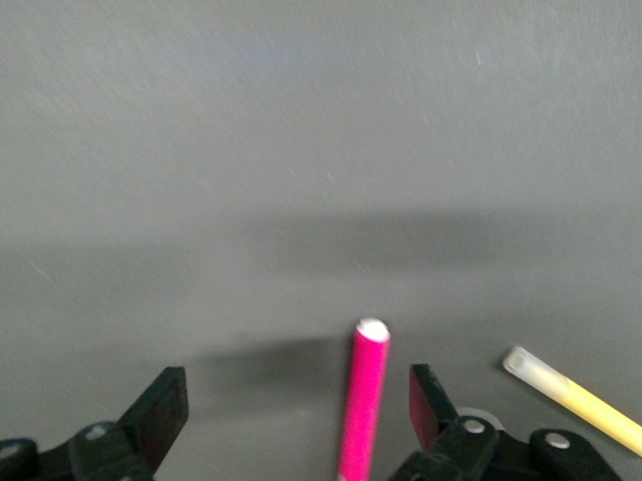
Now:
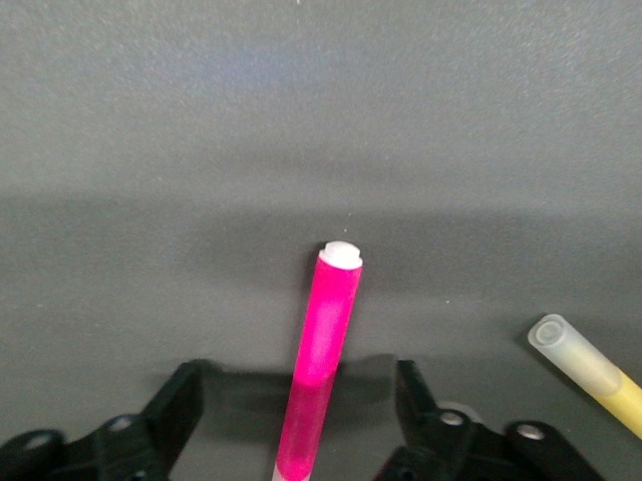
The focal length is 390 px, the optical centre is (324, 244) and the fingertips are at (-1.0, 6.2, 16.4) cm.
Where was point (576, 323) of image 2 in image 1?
[532, 349]
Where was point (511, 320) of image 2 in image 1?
[489, 352]
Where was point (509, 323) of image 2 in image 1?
[487, 354]
